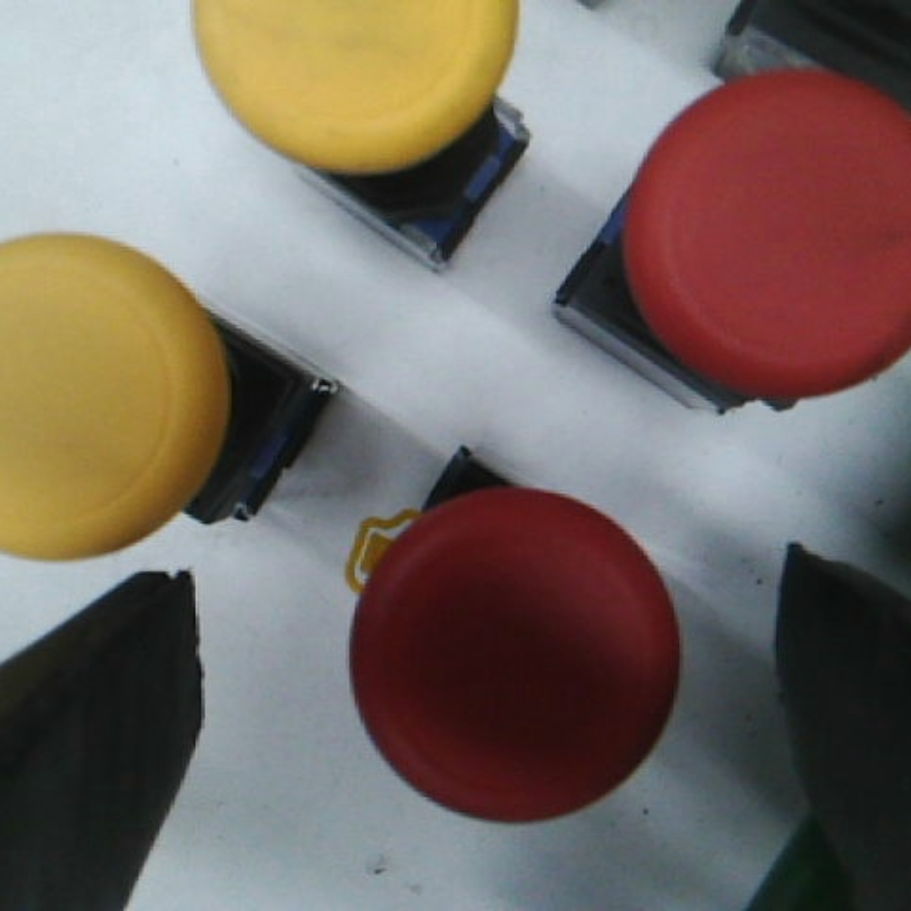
**Question:** Which sits closer to the camera, the red button or the white table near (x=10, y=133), in this frame?
**Answer:** the red button

**Question:** I'm about to grab the red button. How wide is it?
**Answer:** 3.8 cm

**Question:** need distance the white table to the red button near (x=513, y=653)
**Answer:** 14.7 cm

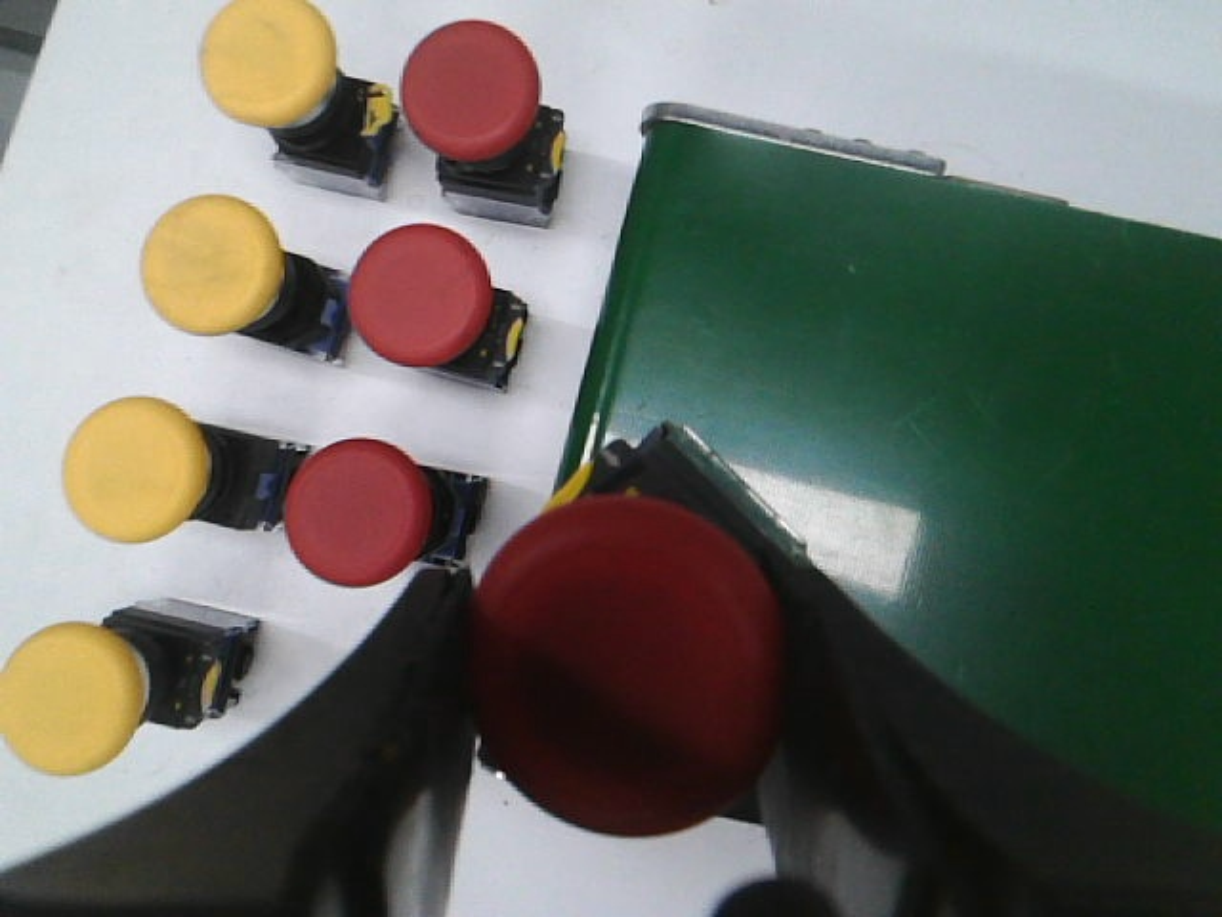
**Question:** Which sits closer to the camera, the green belt or the red button, in this frame?
**Answer:** the red button

**Question:** need distance the green belt near (x=917, y=423) to the red button near (x=629, y=660)
**Answer:** 15.8 cm

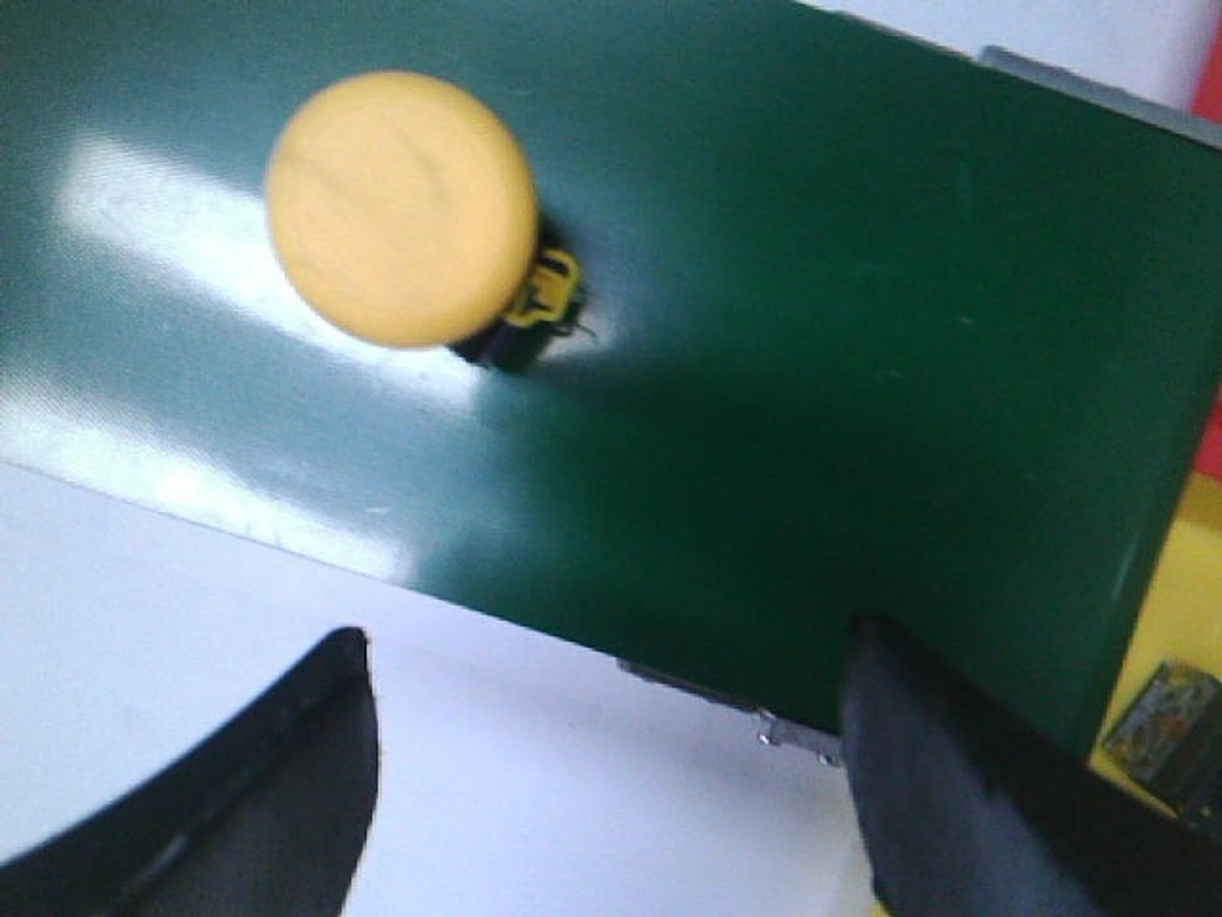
**Question:** Which sits closer to the camera, the yellow tray or the belt, in this frame?
**Answer:** the belt

**Question:** need distance the yellow button near (x=398, y=209) to the yellow tray near (x=1182, y=595)
**Answer:** 26.1 cm

